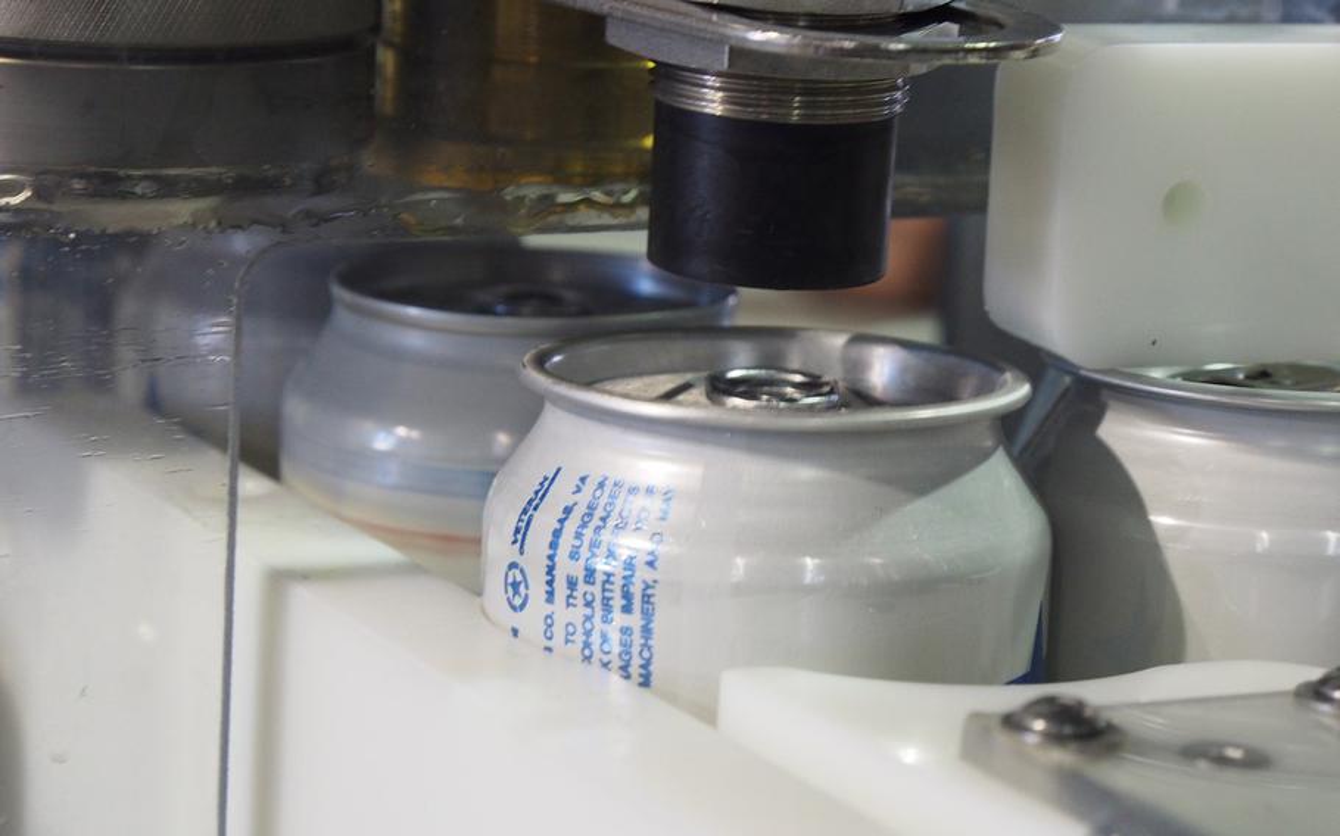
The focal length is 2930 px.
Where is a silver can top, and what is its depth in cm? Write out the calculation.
Pixel: (775, 381)
Endpoints: (523, 373), (1027, 390)
Span in the image = √((1027 - 523)² + (390 - 373)²) = 504 px
True span ≈ 6.1 cm
Distance = focal length · true span / span in the image = 2930 · 6.1 / 504 = 35.5 cm
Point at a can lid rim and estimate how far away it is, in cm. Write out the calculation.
Pixel: (769, 420)
Endpoints: (522, 376), (1030, 393)
Span in the image = √((1030 - 522)² + (393 - 376)²) = 508 px
True span ≈ 5.7 cm
Distance = focal length · true span / span in the image = 2930 · 5.7 / 508 = 32.9 cm
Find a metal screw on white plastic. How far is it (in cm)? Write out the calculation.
Pixel: (1059, 723)
Endpoints: (1000, 718), (1116, 729)
Span in the image = √((1116 - 1000)² + (729 - 718)²) = 117 px
True span ≈ 1.2 cm
Distance = focal length · true span / span in the image = 2930 · 1.2 / 117 = 30.1 cm
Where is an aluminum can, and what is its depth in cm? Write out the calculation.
Pixel: (766, 509)
Endpoints: (492, 501), (1044, 523)
Span in the image = √((1044 - 492)² + (523 - 501)²) = 552 px
True span ≈ 6.2 cm
Distance = focal length · true span / span in the image = 2930 · 6.2 / 552 = 32.9 cm
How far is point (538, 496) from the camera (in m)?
0.336
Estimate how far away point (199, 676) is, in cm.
37.1
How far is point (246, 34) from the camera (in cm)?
36.9
